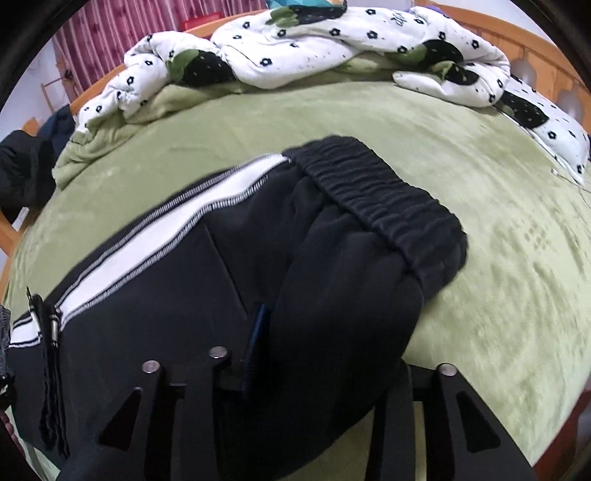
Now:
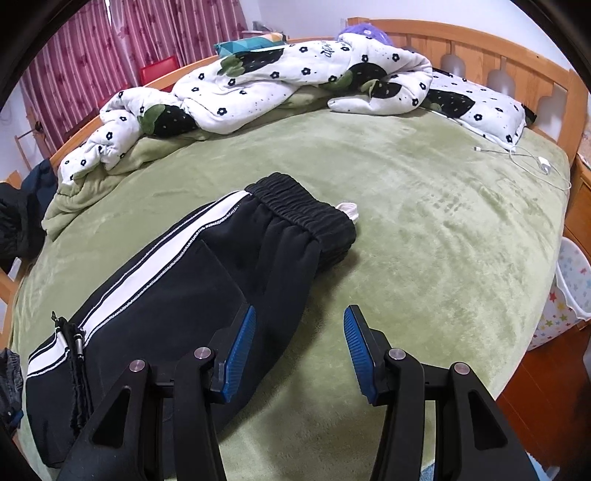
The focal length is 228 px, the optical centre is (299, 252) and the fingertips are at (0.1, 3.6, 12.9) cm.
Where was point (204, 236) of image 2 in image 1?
[209, 221]
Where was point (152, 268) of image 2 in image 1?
[137, 254]
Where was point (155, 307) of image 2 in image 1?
[132, 312]
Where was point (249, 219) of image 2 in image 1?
[282, 205]
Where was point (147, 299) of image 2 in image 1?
[125, 297]
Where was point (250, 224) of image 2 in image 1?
[283, 214]
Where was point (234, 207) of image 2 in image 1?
[261, 179]
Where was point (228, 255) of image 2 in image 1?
[240, 261]
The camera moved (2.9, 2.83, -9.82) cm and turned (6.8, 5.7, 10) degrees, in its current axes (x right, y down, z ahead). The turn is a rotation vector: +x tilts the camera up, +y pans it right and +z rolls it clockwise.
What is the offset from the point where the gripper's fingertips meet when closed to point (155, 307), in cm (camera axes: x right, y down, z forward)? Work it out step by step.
In image 1: (132, 312)
Lens distortion: too large to triangulate
Estimated depth ≈ 21.0 cm
Right of the camera ≈ -15.9 cm
Down from the camera ≈ 6.0 cm
Offset = (right, down, depth) - fingertips = (-15.9, 6.0, 21.0) - (0.1, 3.6, 12.9) = (-16.0, 2.4, 8.1) cm
Between the fingers? no
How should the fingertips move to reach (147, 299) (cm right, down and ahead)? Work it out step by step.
In image 1: (125, 297)
Lens distortion: too large to triangulate
Estimated depth ≈ 21.8 cm
Right of the camera ≈ -17.6 cm
Down from the camera ≈ 5.5 cm
Offset = (right, down, depth) - fingertips = (-17.6, 5.5, 21.8) - (0.1, 3.6, 12.9) = (-17.7, 1.9, 8.9) cm
Between the fingers? no
